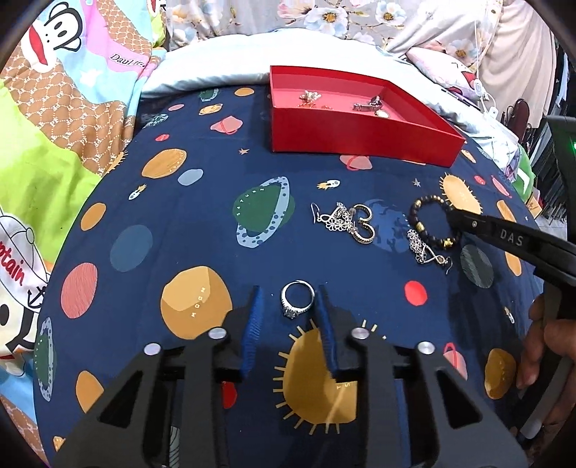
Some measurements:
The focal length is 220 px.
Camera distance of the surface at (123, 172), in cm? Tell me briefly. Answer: In this image, the depth of the surface at (123, 172) is roughly 19.1 cm.
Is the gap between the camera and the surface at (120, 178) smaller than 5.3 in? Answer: nope
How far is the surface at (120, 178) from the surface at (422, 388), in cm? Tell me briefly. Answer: The straight-line distance between the surface at (120, 178) and the surface at (422, 388) is 28.5 cm.
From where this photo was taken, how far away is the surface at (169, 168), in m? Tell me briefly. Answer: The estimated depth of the surface at (169, 168) from the camera is 0.194 m.
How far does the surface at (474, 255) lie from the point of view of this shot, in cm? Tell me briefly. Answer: The distance between the lens and the surface at (474, 255) is 15.3 cm.
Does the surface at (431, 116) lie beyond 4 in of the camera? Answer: yep
